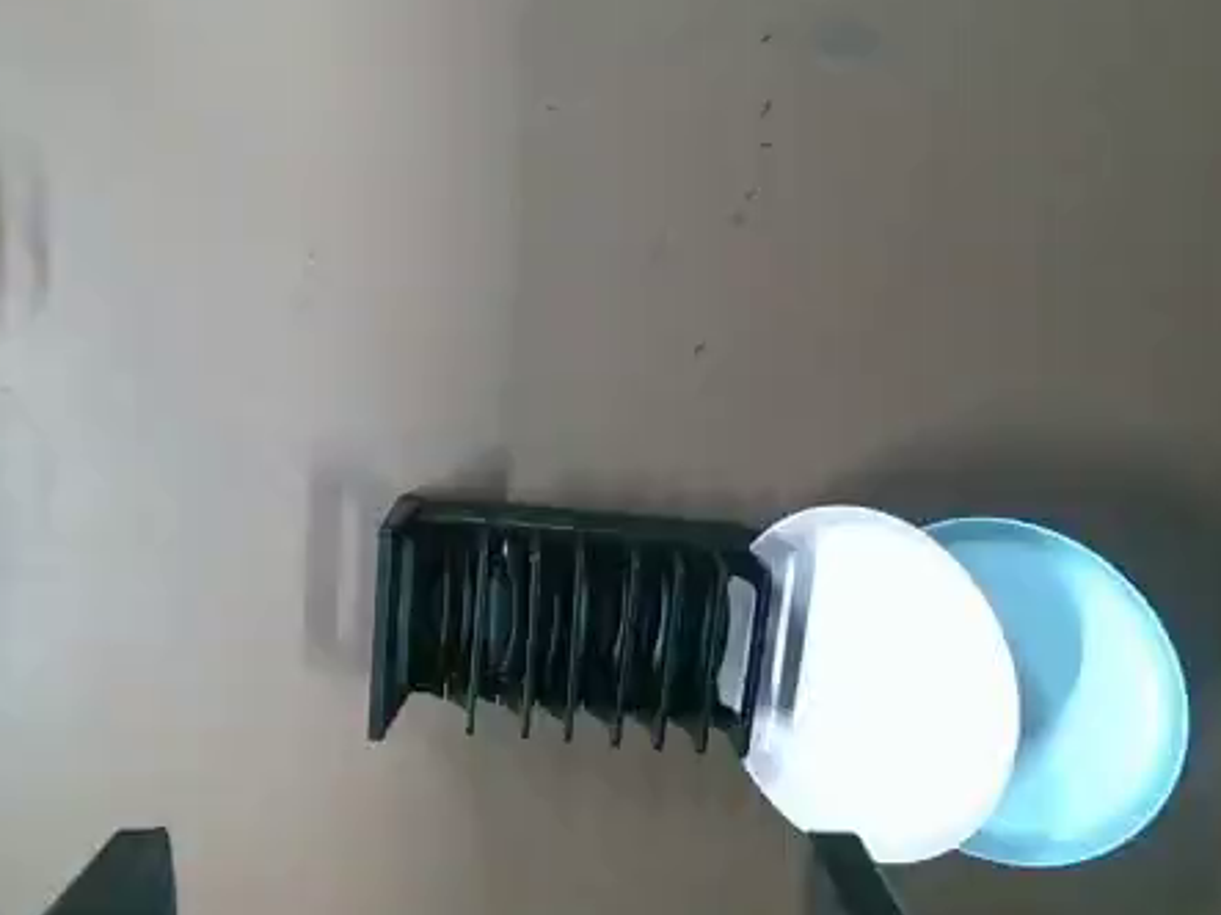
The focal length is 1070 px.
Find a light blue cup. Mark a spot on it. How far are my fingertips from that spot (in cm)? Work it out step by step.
Where the fingertips would meet: pixel (496, 841), depth ≈ 15.6 cm
Light blue cup: pixel (1098, 671), depth ≈ 54.5 cm
Ahead = object depth - fingertip depth = 54.5 - 15.6 = 38.9 cm
Right of the fingertips ≈ 28.8 cm
Down from the fingertips ≈ 5.0 cm
Distance = √(ahead² + right² + down²) = √(38.9² + 28.8² + 5.0²) = 48.7 cm
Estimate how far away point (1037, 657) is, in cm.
56.8
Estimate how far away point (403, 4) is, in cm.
58.1
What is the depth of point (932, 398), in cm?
61.1
